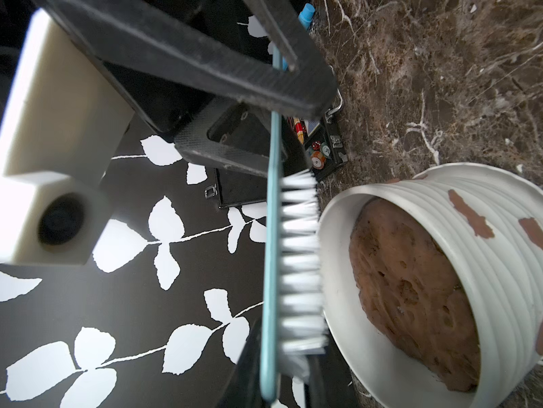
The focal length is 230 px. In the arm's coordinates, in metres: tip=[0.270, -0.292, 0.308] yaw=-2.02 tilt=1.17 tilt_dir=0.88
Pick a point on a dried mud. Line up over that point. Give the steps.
Dried mud: pixel (469, 215)
Spot straight below the gripper: (474, 260)
Offset right in the image: about -0.022 m
Offset up in the image: about 0.017 m
Image right, in the arm's axes = (cos(yaw), sin(yaw)) = (cos(-2.02), sin(-2.02)) = (-0.434, -0.901)
Image up, in the arm's axes = (-sin(yaw), cos(yaw)) = (0.901, -0.434)
Move = offset right * image right + offset up * image up = -0.022 * (-0.434, -0.901) + 0.017 * (0.901, -0.434) = (0.025, 0.012) m
New position = tip + move = (0.270, -0.292) + (0.025, 0.012) = (0.295, -0.280) m
Length of the move = sqrt(0.025^2 + 0.012^2) = 0.028 m
Lined up before the move (within 0.02 m)? 0.028 >= 0.02, so no
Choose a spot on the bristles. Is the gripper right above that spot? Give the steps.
Bristles: pixel (300, 261)
Spot straight below the gripper: (474, 260)
Offset right in the image: about 0.012 m (as if seen from straight overhead; perspective puts the point's pixel left of the landing spot)
Offset up in the image: about 0.033 m
Image right, in the arm's axes = (cos(yaw), sin(yaw)) = (cos(-2.02), sin(-2.02)) = (-0.434, -0.901)
Image up, in the arm's axes = (-sin(yaw), cos(yaw)) = (0.901, -0.434)
Move = offset right * image right + offset up * image up = 0.012 * (-0.434, -0.901) + 0.033 * (0.901, -0.434) = (0.025, -0.025) m
New position = tip + move = (0.270, -0.292) + (0.025, -0.025) = (0.295, -0.317) m
Length of the move = sqrt(0.025^2 + (-0.025)^2) = 0.035 m
Lined up (within 0.02 m)? 0.035 >= 0.02, so no
